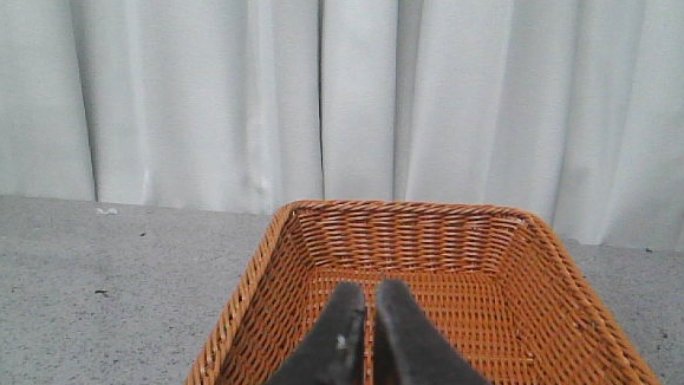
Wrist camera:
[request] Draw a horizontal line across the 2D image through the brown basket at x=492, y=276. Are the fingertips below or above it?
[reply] below
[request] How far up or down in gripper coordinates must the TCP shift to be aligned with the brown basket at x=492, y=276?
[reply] 195 mm down
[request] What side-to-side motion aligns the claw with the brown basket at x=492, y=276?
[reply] 119 mm right
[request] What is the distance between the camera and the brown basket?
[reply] 536 mm
